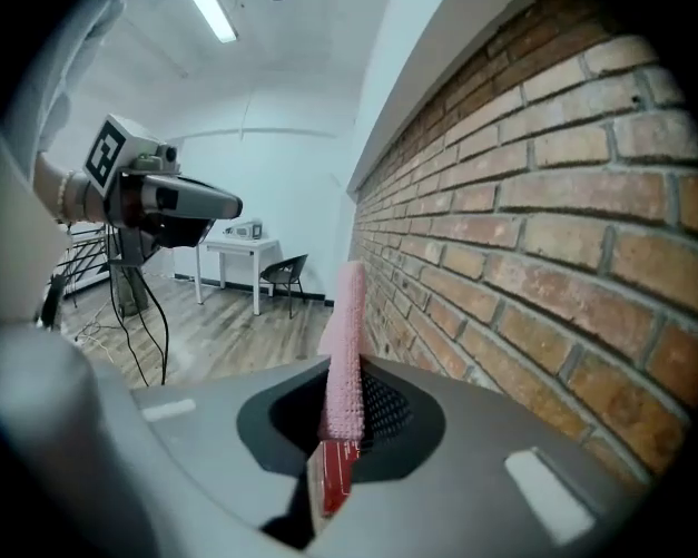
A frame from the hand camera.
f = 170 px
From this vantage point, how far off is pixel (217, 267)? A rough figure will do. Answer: 204 centimeters.
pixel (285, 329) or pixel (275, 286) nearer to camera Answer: Pixel (285, 329).
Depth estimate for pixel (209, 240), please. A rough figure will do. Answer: 141 centimeters.
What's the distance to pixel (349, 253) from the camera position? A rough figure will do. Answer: 196 centimeters.
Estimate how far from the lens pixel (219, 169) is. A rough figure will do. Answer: 164 centimeters.
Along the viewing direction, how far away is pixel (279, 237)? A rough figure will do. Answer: 199 centimeters.
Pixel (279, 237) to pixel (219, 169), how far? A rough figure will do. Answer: 129 centimeters.
